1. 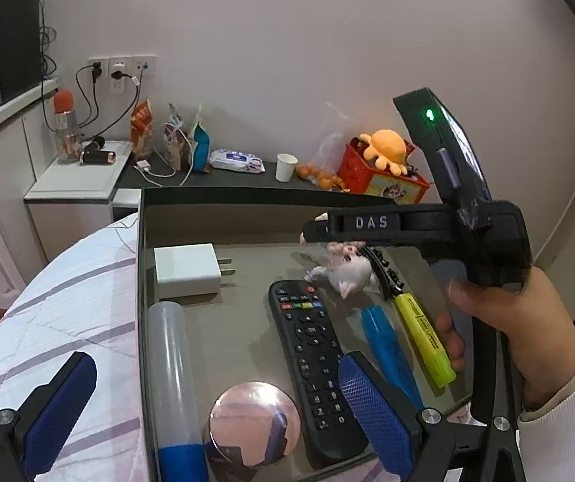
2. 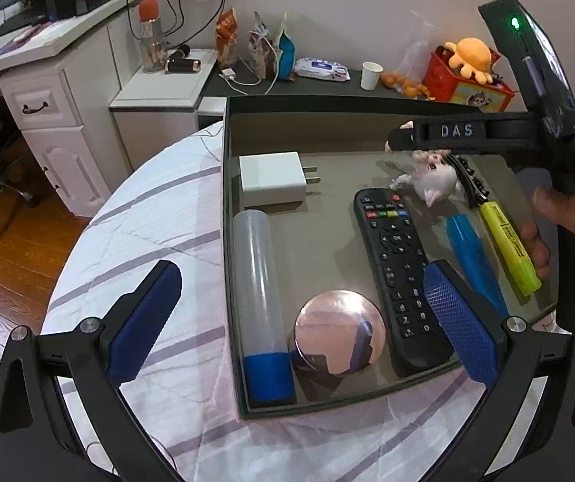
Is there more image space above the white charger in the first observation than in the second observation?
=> yes
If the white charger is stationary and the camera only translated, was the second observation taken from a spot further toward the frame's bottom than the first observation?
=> yes
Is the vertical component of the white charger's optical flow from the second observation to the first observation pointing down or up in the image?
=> down
